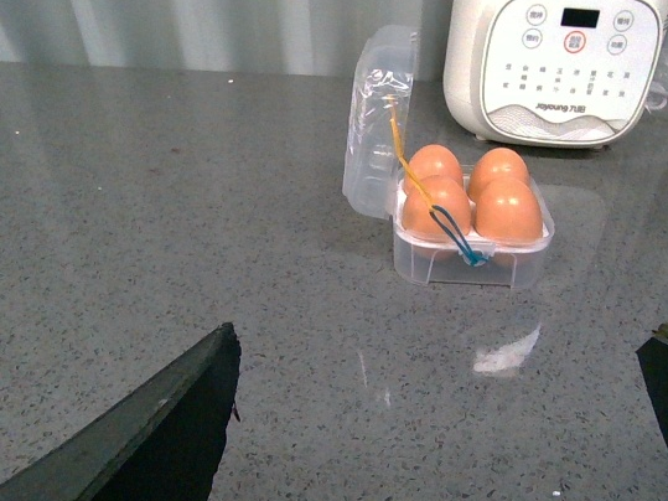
<question>Sideways, where's the smooth orange-brown egg located at column 500, row 161 compared to the fingertips? Give it in millimeters.</question>
<answer>62 to the right</answer>
<question>How far to go forward till I'm level with the smooth orange-brown egg located at column 500, row 161? Give it in millimeters. Just the number.</question>
<answer>238</answer>
